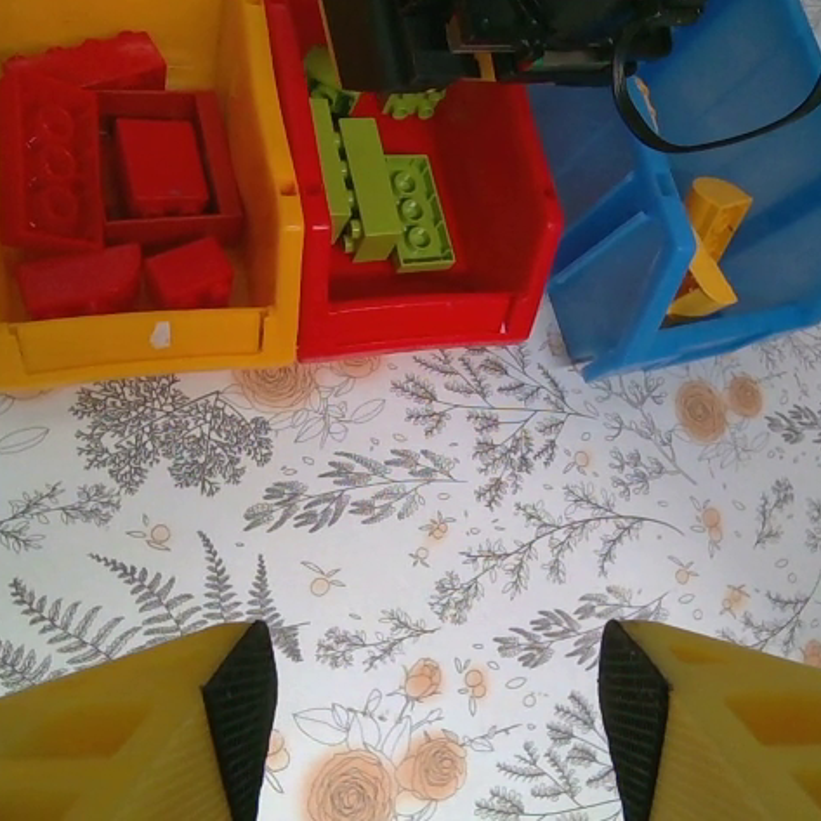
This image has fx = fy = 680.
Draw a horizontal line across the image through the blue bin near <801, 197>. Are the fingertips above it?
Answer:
No.
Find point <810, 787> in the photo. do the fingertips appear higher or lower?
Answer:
In the photo, the fingertips appear higher than point <810, 787>.
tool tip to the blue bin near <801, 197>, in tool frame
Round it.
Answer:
Roughly 21 centimetres right, 1 centimetre up and 32 centimetres forward.
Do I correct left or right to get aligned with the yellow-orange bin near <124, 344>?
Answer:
Left.
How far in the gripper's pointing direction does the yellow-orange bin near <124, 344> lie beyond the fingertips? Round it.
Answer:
18 centimetres.
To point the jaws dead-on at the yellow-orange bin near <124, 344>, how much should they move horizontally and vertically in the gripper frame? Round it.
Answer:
To center the yellow-orange bin near <124, 344> on the tool axis, the gripper moves 12 centimetres left and 2 centimetres down.
